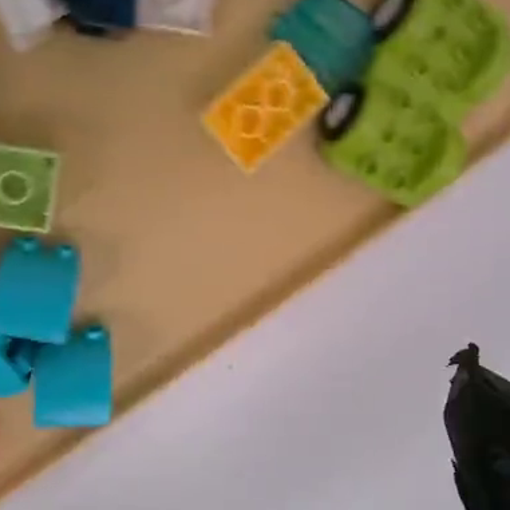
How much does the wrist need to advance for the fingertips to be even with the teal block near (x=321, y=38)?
16.3cm
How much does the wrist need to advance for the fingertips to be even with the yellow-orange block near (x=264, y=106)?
14.4cm
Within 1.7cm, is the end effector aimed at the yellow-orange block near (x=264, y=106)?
no
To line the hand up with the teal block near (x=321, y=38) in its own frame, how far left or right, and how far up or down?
right by 5.5cm, up by 3.8cm
